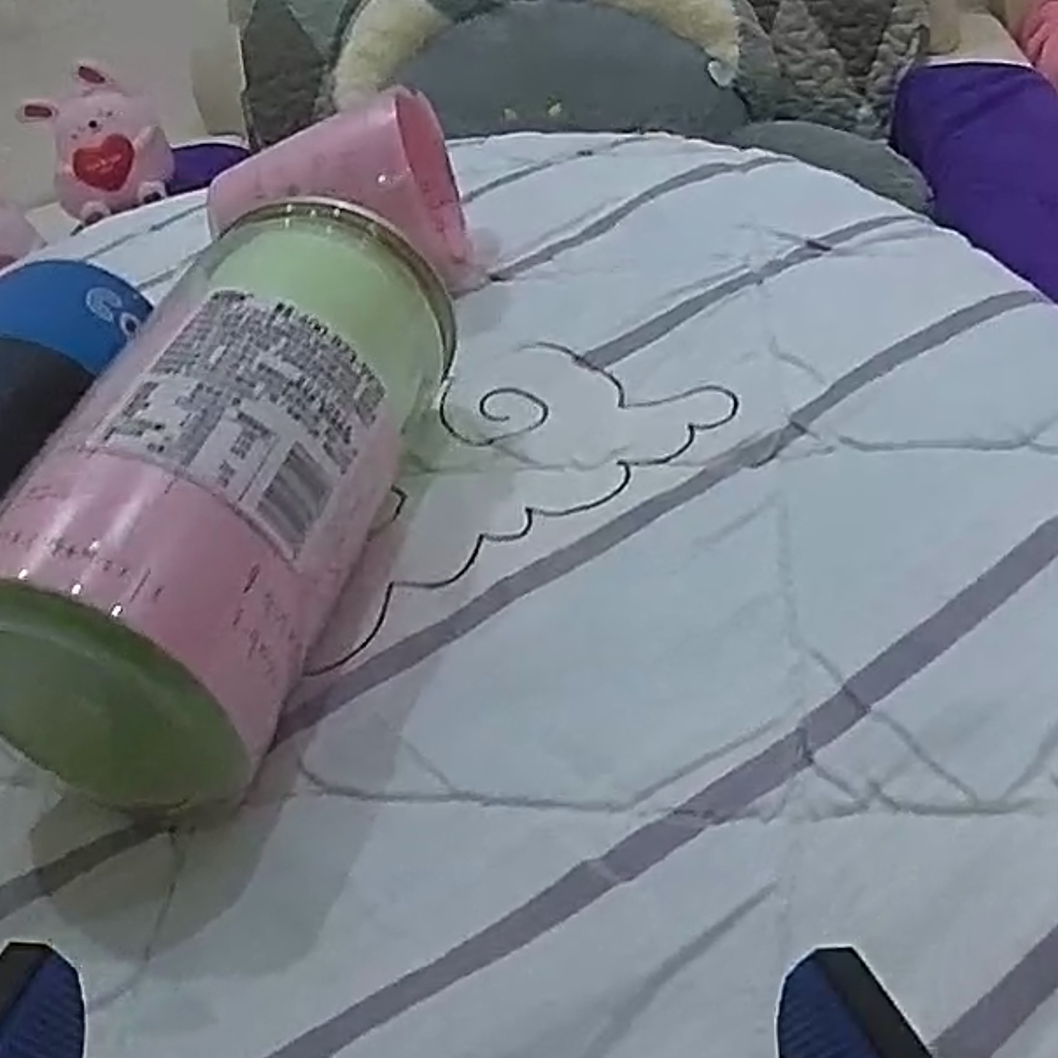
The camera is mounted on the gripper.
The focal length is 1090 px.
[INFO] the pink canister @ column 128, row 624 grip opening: 2 inches.
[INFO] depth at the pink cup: 11 inches.
